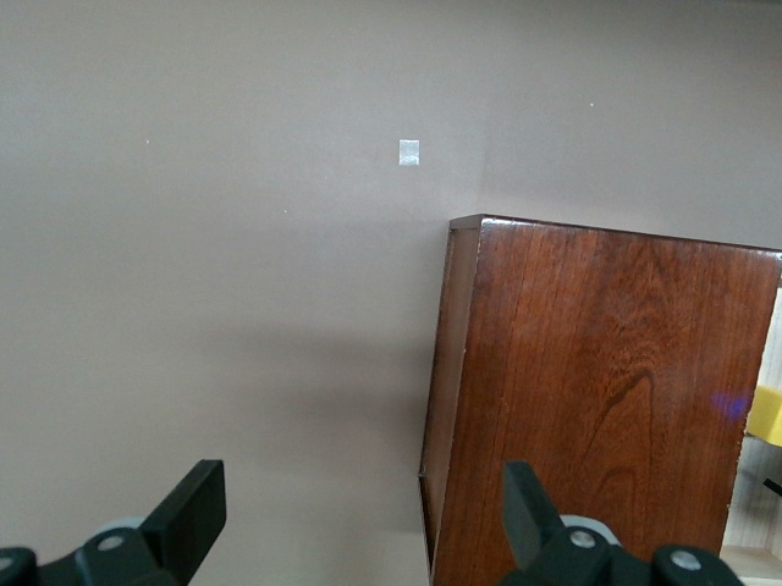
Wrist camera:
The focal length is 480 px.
sideways alignment to the mahogany box near (x=588, y=402):
174 mm right
camera depth of the mahogany box near (x=588, y=402):
401 mm
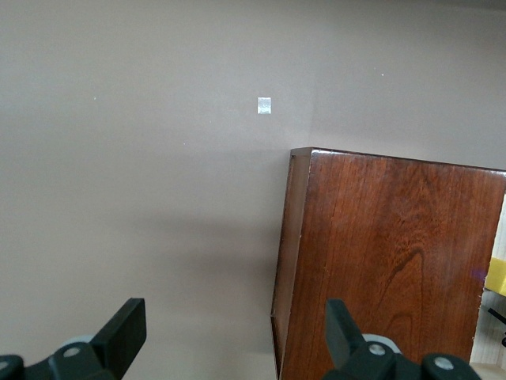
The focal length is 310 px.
sideways alignment to the box near (x=388, y=262):
183 mm right
camera depth of the box near (x=388, y=262):
397 mm
